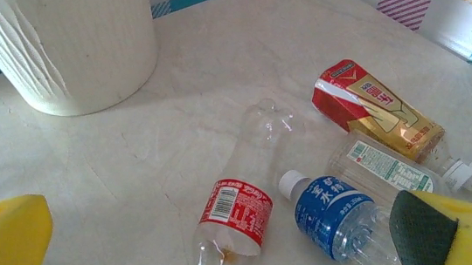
In the camera image, if the gripper moves a little to the right, is it moving toward or away from the white-green label seen at (385,168)?
Answer:
toward
If the white-green label seen at (385,168) were shoved to the right across the picture, would it head toward the middle or the edge?
Answer:
the edge
Which way does the red-and-gold pack seen at (377,112) travel if it's shoved inward, toward the photo's middle, left or right?
Answer:
left
